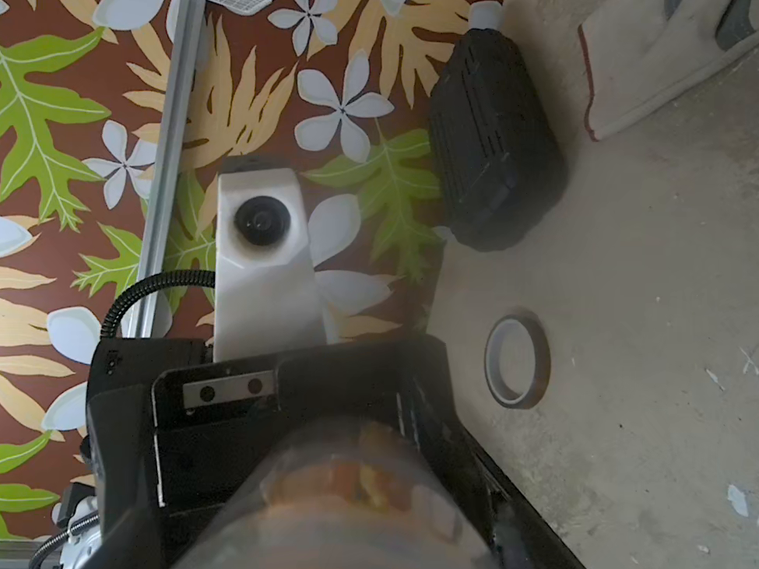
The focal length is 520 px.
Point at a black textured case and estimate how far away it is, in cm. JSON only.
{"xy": [500, 163], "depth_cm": 53.8}
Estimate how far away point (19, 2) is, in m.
0.62
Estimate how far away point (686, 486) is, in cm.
37.3
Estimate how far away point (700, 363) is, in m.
0.38
